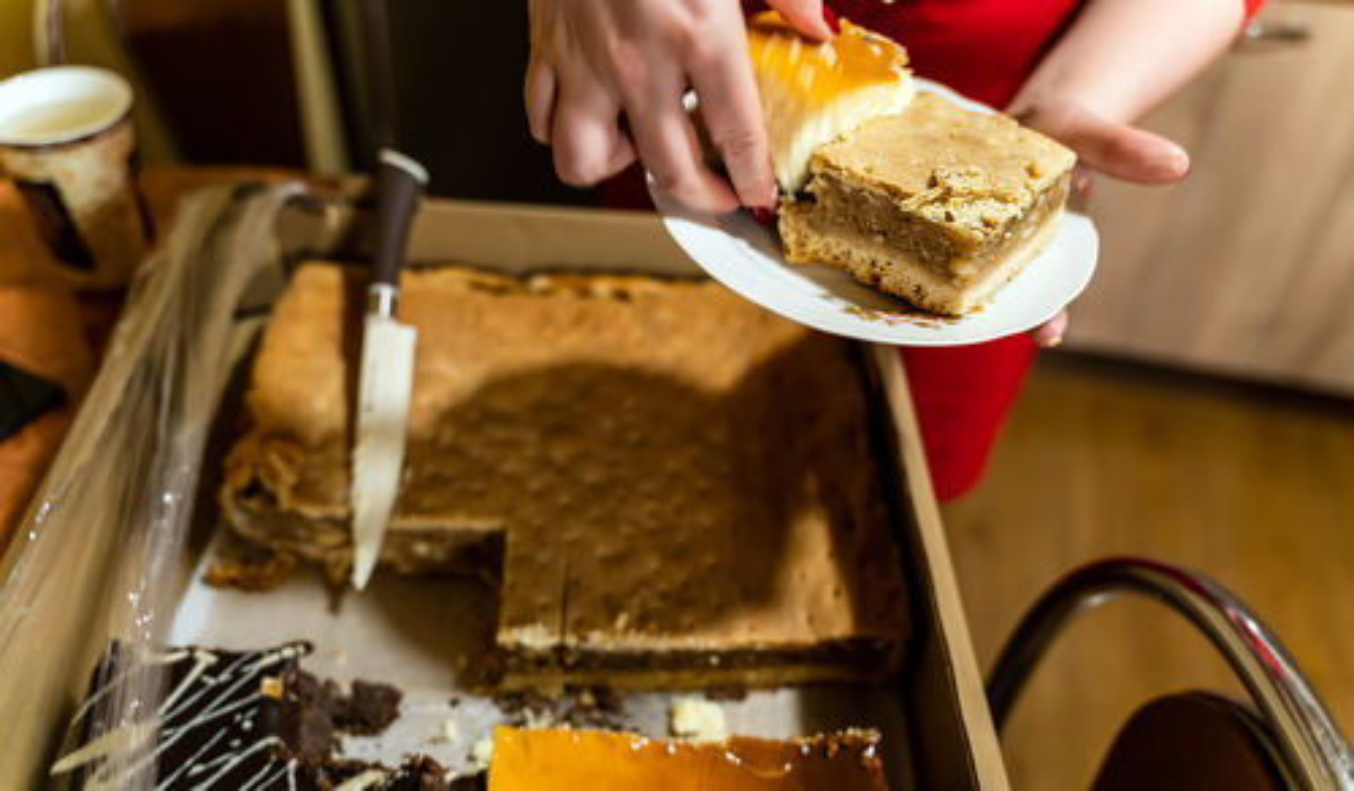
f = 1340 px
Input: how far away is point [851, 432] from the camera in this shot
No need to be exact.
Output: ~650 millimeters
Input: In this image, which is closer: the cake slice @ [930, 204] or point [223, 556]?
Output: the cake slice @ [930, 204]
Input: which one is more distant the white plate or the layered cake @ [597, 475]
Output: the layered cake
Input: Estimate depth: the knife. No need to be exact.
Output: ~647 millimeters
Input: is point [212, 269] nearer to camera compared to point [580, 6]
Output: no
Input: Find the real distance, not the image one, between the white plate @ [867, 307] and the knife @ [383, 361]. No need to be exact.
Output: ~246 millimeters
